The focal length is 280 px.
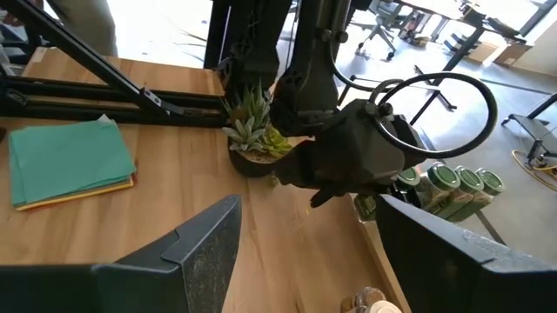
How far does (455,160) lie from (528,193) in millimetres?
656

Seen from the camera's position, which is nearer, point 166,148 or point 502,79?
point 166,148

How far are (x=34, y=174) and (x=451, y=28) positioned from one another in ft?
15.598

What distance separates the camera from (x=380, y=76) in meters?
2.812

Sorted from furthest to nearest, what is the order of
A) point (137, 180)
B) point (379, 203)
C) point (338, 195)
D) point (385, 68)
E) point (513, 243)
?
point (385, 68)
point (513, 243)
point (137, 180)
point (338, 195)
point (379, 203)

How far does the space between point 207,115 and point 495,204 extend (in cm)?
226.8

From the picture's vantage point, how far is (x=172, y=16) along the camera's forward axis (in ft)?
7.758

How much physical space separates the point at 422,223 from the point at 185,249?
6.2 cm

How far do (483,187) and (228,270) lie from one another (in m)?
0.449

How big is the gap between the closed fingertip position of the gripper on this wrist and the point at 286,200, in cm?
36.9

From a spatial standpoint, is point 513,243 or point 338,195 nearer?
point 338,195

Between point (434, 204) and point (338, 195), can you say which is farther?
point (434, 204)

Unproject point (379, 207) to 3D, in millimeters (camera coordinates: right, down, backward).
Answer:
(35, 18, -102)

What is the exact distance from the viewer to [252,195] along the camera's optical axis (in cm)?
46.1

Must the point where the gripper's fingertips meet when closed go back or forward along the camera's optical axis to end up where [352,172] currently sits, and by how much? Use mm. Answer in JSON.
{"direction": "forward", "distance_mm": 149}

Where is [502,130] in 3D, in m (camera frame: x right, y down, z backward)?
(2.239, -0.268, -2.854)

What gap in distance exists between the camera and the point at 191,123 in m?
0.511

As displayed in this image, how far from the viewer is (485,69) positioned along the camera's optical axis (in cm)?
383.4

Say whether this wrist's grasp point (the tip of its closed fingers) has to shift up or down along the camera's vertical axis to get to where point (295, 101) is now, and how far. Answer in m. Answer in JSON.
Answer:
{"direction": "up", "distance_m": 0.081}

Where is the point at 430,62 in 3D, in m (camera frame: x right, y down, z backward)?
(1.833, -1.187, -3.496)

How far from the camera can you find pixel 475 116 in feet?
9.537

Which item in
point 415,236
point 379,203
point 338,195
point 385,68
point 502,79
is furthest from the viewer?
point 502,79

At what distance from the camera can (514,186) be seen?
2.243m

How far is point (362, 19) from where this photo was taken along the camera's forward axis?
10.427ft

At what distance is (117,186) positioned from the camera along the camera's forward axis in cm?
39.0

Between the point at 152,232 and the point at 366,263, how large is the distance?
0.320 meters

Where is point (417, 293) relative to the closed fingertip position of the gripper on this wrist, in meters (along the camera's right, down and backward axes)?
(0.027, 0.020, 0.030)
